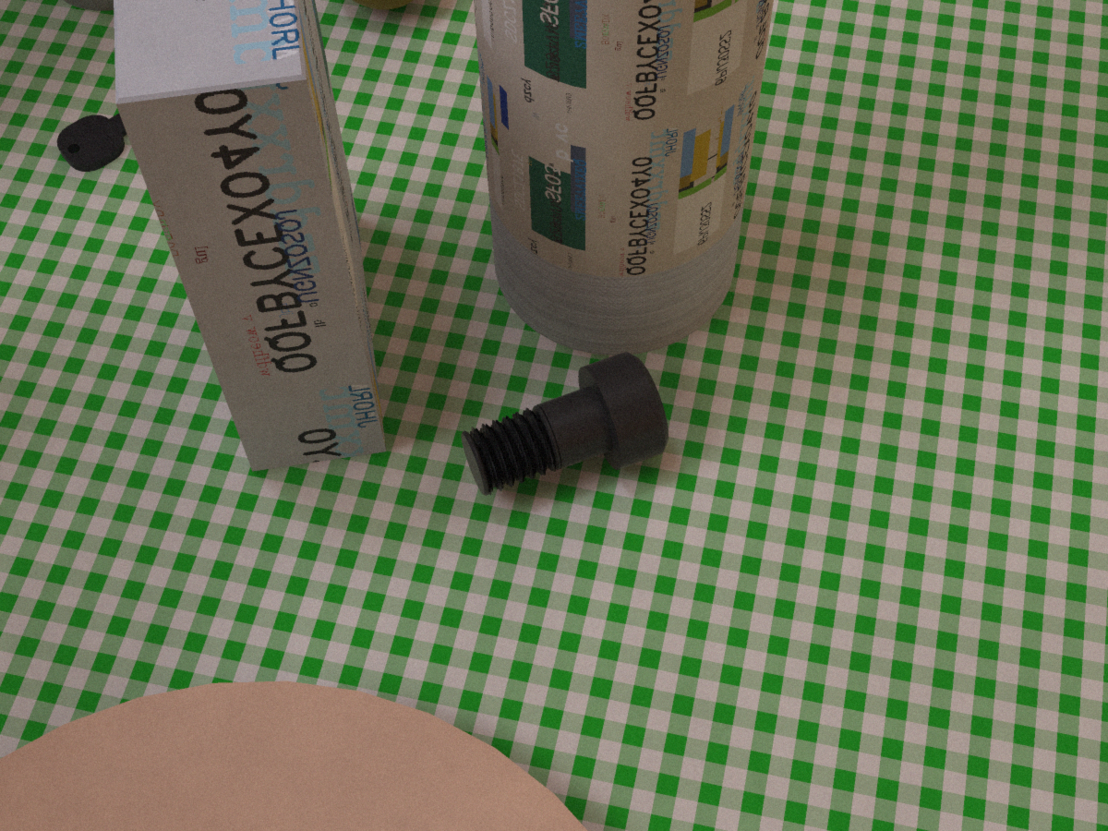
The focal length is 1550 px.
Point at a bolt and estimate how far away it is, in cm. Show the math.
Position in the image: (574, 427)
Endpoints: (469, 465), (660, 396)
Apparent size = √((660 − 469)² + (465 − 396)²) = 203 px
Actual size ≈ 5.6 cm
Distance from the camera = focal length × actual size ÷ apparent size = 1550 × 5.6 ÷ 203 = 42.8 cm
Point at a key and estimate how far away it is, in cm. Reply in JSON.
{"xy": [92, 142], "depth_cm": 51.1}
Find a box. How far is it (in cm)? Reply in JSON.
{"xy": [257, 214], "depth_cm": 35.3}
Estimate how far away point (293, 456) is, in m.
0.446
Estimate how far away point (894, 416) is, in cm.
45.7
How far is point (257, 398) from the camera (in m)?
0.417
